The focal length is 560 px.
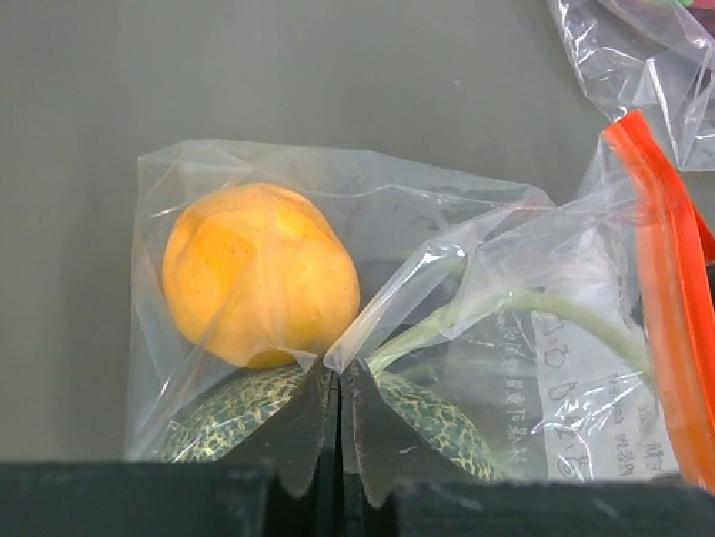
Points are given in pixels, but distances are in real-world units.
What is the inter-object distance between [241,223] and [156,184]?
0.078 meters

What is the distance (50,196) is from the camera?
228 mm

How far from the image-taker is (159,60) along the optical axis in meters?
0.255

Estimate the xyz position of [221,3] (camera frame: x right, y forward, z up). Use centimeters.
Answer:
(-6.5, 27.0, 12.7)

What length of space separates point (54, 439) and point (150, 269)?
0.254 ft

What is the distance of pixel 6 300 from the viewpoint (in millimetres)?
215

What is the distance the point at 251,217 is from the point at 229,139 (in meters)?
0.085

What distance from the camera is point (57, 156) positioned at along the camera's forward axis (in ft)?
0.761

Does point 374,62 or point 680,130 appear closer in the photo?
point 374,62

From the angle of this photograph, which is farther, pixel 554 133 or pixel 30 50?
pixel 554 133

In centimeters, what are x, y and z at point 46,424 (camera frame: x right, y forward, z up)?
(-12.3, 21.1, -6.1)

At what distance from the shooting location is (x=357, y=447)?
8.4cm

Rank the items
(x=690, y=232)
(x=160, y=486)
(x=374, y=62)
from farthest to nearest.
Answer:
1. (x=374, y=62)
2. (x=690, y=232)
3. (x=160, y=486)

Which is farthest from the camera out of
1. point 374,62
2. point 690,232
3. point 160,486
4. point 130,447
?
point 374,62

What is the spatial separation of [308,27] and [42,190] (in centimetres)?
14.9

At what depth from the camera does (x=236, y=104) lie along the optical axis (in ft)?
0.861

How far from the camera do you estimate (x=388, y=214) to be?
10.87 inches

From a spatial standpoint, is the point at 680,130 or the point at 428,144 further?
the point at 680,130

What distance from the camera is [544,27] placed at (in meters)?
0.333

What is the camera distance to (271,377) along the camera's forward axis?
17.6cm

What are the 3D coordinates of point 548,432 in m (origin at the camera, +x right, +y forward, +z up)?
(0.093, 0.270, -0.079)

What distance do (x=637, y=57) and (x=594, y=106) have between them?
0.106 feet
